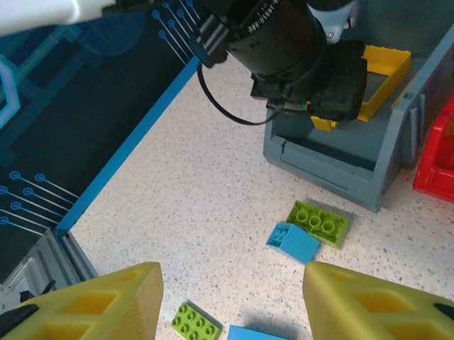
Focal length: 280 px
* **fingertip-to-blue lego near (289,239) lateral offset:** Right: 6.4 centimeters.
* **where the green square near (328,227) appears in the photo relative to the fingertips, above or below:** Above.
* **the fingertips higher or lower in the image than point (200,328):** Higher.
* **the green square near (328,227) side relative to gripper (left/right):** Right.
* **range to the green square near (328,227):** 30.9 centimeters.
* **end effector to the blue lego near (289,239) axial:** 17.0 centimeters.
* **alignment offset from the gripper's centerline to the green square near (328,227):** Right: 11.0 centimeters and down: 11.9 centimeters.
